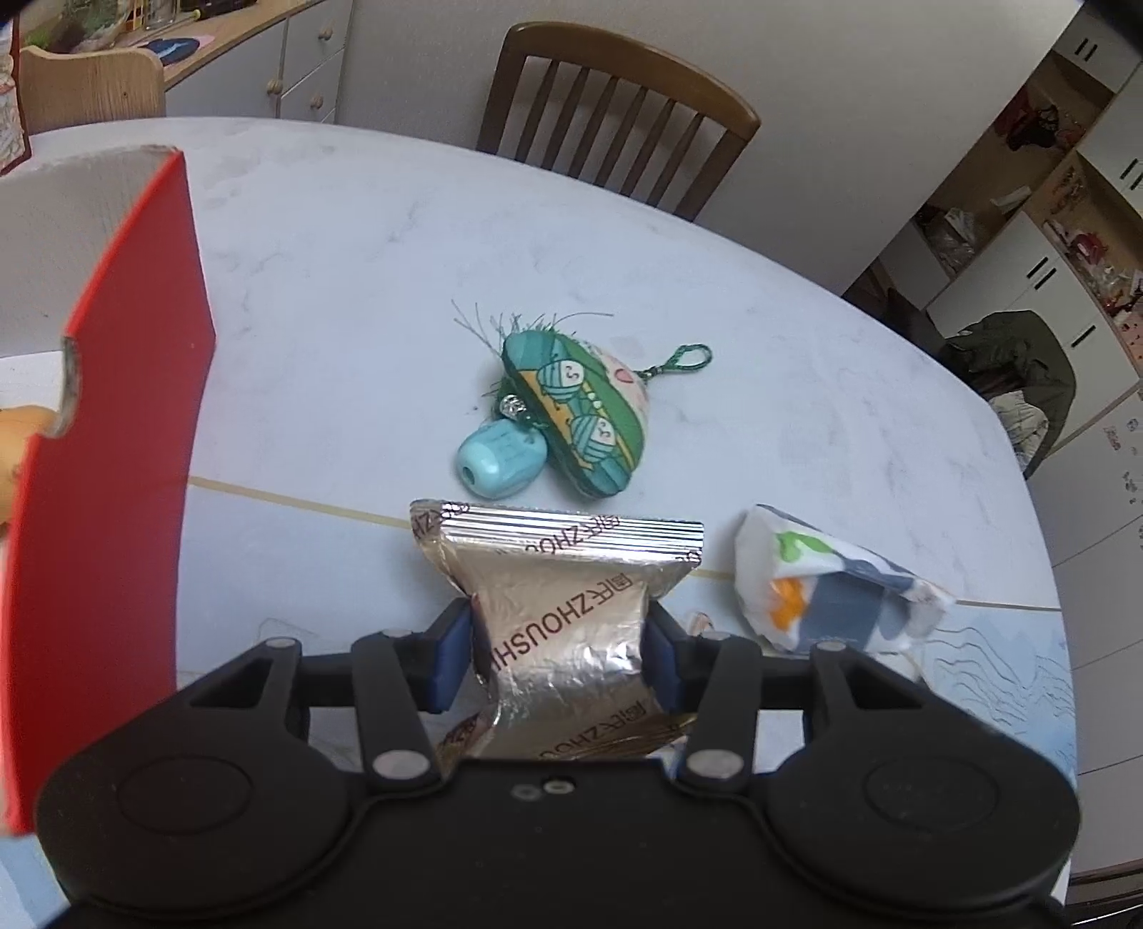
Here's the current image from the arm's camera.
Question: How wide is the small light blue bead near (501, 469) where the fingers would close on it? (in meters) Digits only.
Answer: 0.038

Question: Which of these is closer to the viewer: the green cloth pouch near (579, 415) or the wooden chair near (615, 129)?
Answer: green cloth pouch

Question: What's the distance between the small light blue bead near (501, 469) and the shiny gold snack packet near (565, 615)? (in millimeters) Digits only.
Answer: 87

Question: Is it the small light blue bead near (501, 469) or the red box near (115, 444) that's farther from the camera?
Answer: small light blue bead

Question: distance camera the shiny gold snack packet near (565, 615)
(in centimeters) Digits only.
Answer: 13.7

